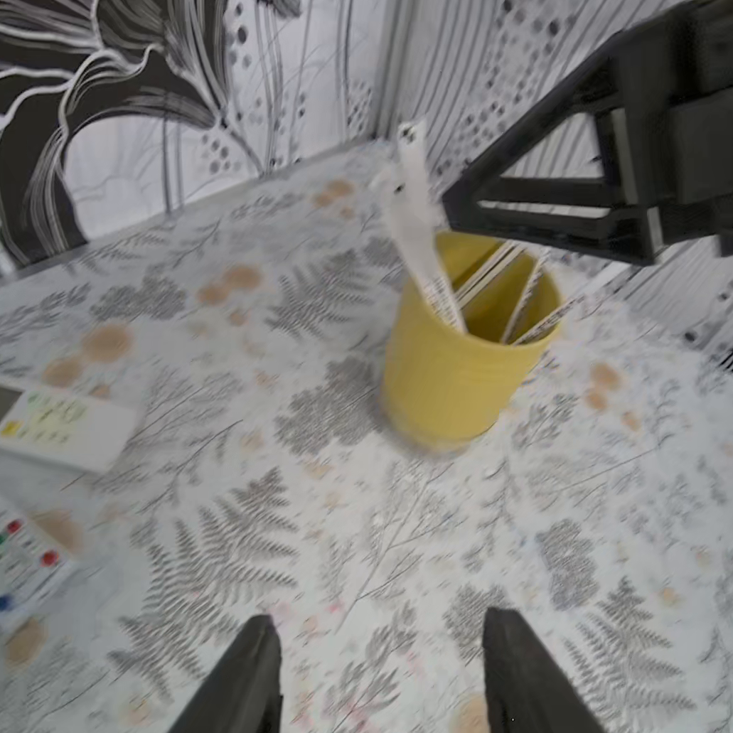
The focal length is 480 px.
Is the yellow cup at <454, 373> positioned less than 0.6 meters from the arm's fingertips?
Yes

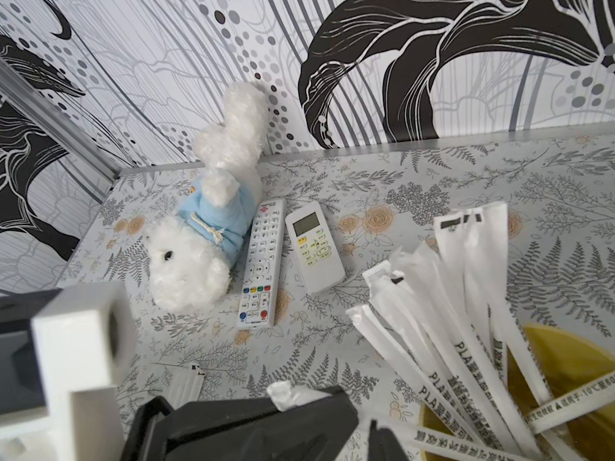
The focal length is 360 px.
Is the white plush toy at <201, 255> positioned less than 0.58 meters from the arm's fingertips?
Yes

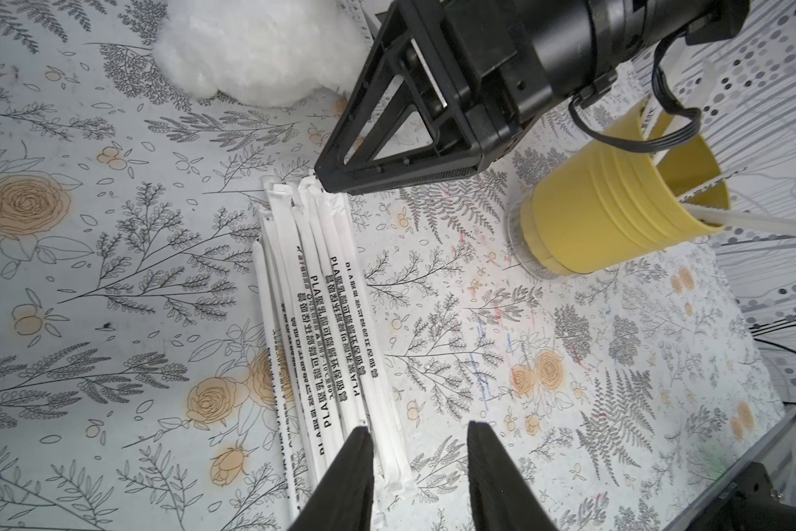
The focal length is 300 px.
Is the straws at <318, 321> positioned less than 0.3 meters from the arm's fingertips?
Yes

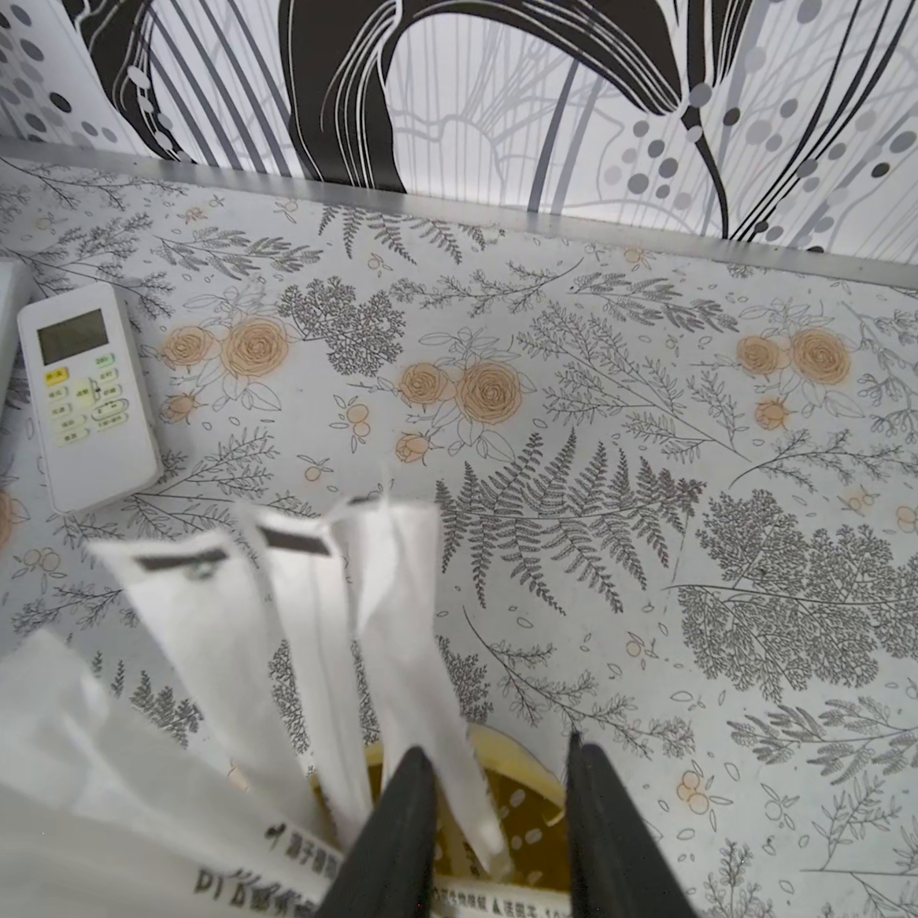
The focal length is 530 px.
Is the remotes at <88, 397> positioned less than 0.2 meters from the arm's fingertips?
No

